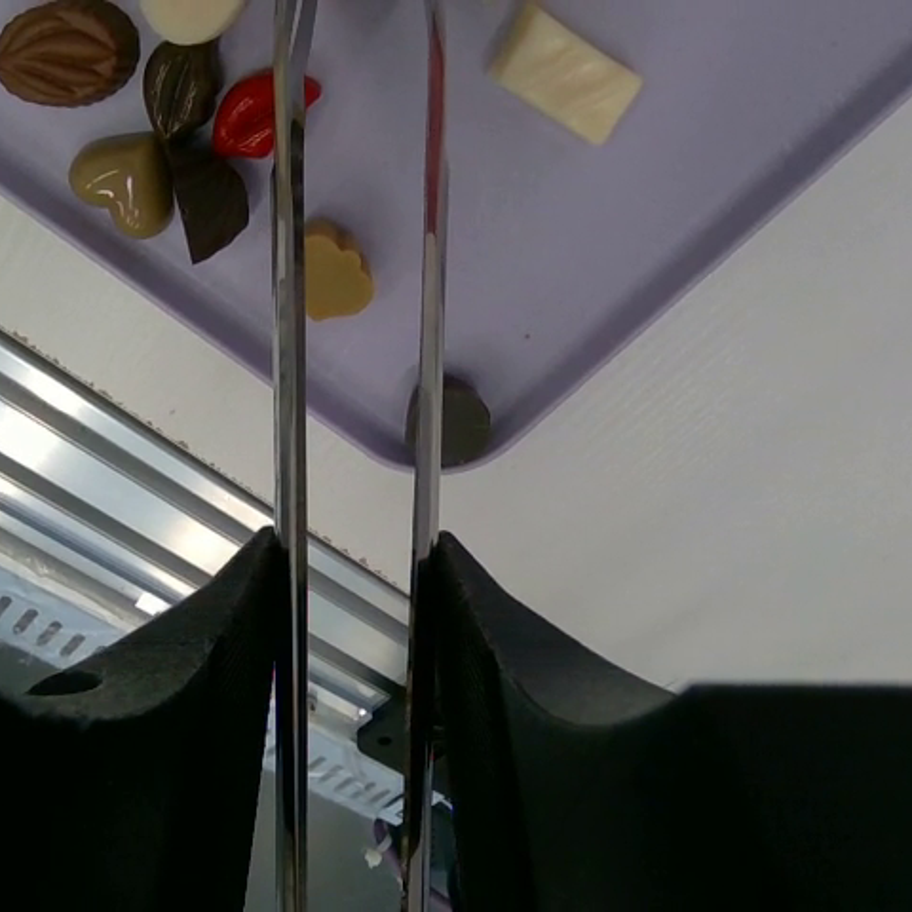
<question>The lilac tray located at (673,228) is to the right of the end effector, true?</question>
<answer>Yes.</answer>
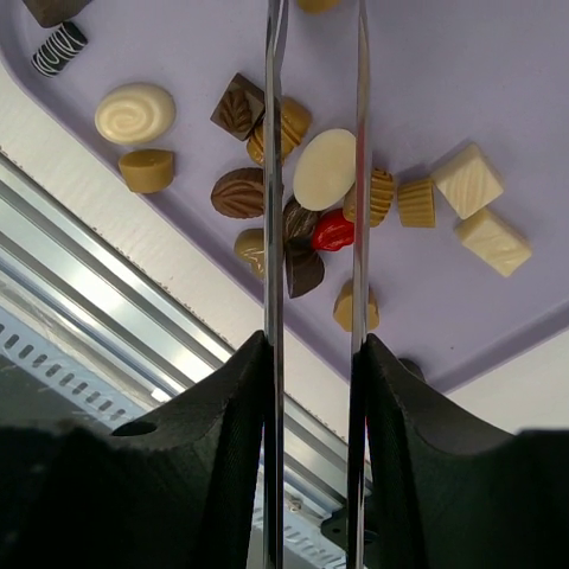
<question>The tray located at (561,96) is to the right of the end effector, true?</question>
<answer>Yes.</answer>
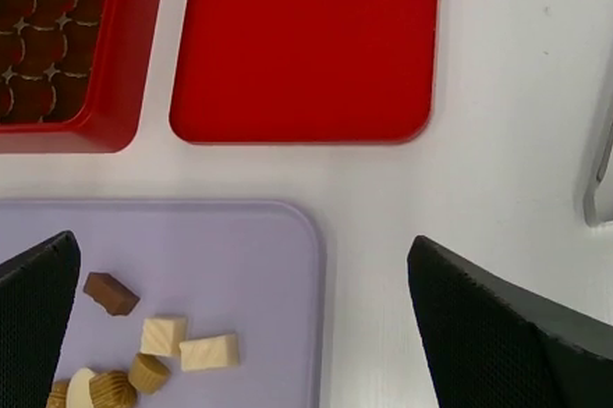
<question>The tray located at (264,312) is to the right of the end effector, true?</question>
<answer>Yes.</answer>
